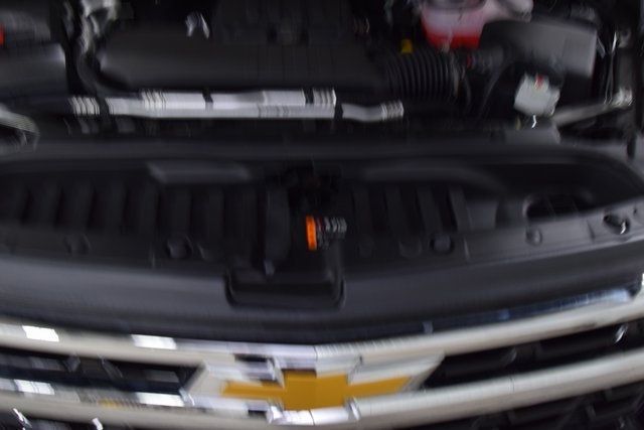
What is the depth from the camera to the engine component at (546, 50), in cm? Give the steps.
Opposite edges: (480, 45), (597, 45)
Physical span across the line of sight ≈ 22.8 cm
Apparent span = 597 - 480 = 117 px
Focal length ≈ 640 px
Distance = focal length × physical span / apparent span = 640 × 22.8 / 117 = 124.7 cm
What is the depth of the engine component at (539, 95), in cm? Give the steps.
Opposite edges: (514, 95), (560, 95)
Physical span across the line of sight ≈ 8.0 cm
Apparent span = 560 - 514 = 46 px
Distance = focal length × physical span / apparent span = 640 × 8.0 / 46 = 111.3 cm
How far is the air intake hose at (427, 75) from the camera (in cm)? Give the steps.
Opposite edges: (382, 71), (464, 75)
Physical span across the line of sight ≈ 14.8 cm
Apparent span = √((464 - 382)² + (75 - 71)²) = 82 px
Distance = focal length × physical span / apparent span = 640 × 14.8 / 82 = 115.5 cm
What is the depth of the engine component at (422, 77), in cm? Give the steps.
Opposite edges: (382, 72), (464, 74)
Physical span across the line of sight ≈ 14.8 cm
Apparent span = √((464 - 382)² + (74 - 72)²) = 82 px
Distance = focal length × physical span / apparent span = 640 × 14.8 / 82 = 115.5 cm
